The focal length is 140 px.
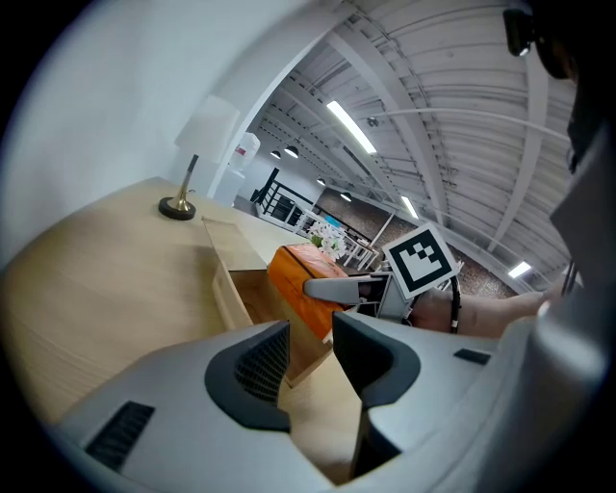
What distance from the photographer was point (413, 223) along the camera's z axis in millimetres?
4072

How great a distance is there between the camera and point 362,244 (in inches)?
153.07

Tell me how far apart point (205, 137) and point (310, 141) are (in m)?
4.878

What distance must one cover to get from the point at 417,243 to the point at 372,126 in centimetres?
236.3

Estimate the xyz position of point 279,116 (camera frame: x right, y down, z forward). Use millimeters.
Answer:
(-893, -3788, 3462)

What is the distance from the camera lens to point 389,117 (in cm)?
179.4

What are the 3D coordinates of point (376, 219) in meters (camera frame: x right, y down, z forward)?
(2.286, -0.851, 4.649)

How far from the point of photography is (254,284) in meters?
0.314

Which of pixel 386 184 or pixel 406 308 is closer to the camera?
pixel 406 308

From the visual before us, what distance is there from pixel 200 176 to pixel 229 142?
29.7cm

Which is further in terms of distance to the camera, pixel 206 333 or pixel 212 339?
pixel 206 333

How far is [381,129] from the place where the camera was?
7.169 ft

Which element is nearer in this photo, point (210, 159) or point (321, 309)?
point (321, 309)

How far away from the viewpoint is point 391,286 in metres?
0.140

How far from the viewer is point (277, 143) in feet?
15.188

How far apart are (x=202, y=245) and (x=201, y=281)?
0.138 metres

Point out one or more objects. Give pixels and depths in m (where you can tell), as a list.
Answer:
- pack (298, 279): 0.209 m
- container (231, 279)

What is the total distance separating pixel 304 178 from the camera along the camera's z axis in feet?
17.102
